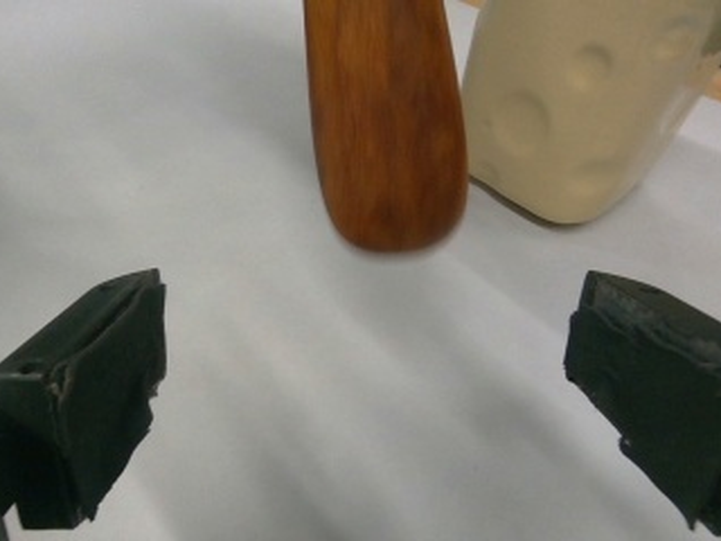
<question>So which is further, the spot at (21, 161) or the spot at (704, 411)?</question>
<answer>The spot at (21, 161)</answer>
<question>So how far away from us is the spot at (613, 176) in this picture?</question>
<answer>0.215 m</answer>
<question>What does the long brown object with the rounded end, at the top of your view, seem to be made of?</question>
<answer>It seems to be made of wood, with a visible grain.</answer>
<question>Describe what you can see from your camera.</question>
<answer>Your two dark, worn gripper fingers are at the left and right edges, spread apart over a white surface. A brown object with a rounded end reaches in from the top, and beside it on the right is a cream-coloured object with round dimples in its side.</answer>
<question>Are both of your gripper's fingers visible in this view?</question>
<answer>Yes, both are visible.</answer>
